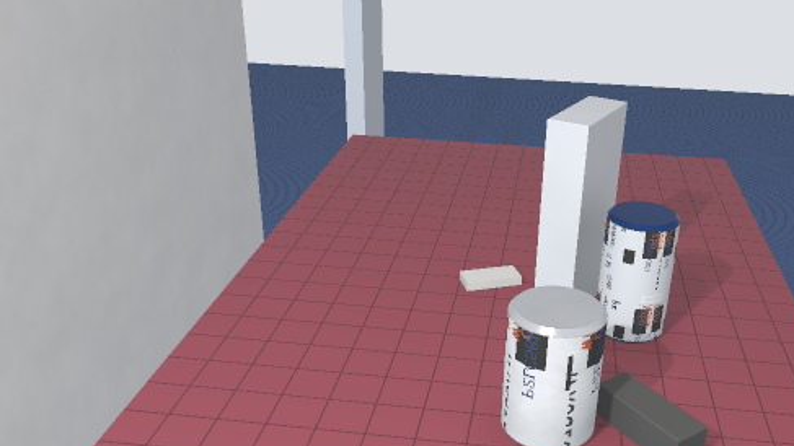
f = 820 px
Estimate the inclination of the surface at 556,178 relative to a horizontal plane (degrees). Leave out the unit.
90
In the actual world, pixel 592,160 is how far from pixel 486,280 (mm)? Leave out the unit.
188
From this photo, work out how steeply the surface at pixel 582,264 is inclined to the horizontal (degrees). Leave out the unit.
90
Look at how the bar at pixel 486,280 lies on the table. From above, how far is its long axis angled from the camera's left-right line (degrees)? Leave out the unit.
13
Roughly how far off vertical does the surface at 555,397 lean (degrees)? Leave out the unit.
0
